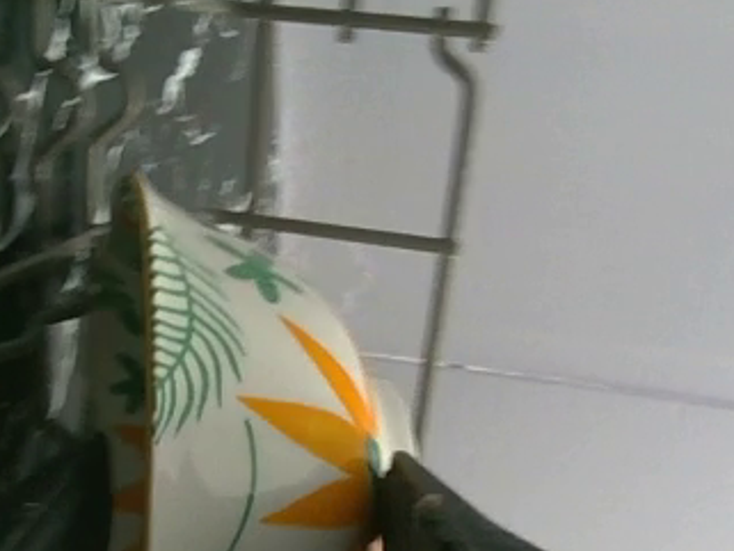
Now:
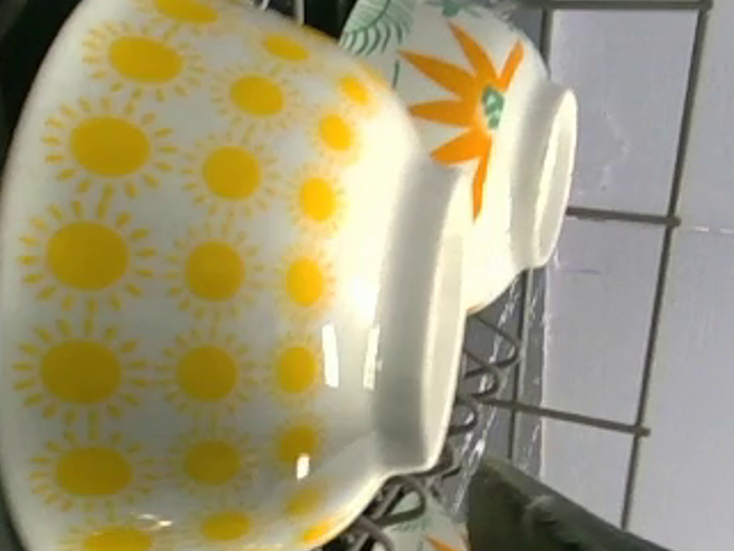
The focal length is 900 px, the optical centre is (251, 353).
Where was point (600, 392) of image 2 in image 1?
hidden
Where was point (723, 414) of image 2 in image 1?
out of view
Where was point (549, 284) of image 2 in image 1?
hidden
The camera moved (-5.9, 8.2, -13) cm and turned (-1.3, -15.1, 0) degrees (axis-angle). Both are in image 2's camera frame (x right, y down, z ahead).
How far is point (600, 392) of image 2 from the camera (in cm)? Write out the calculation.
Match in image 1: hidden, so can't triangulate
Depth by eye: about 75.1 cm
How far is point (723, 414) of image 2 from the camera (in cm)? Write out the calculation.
Match in image 1: out of view, so can't triangulate
Depth by eye: about 71.5 cm
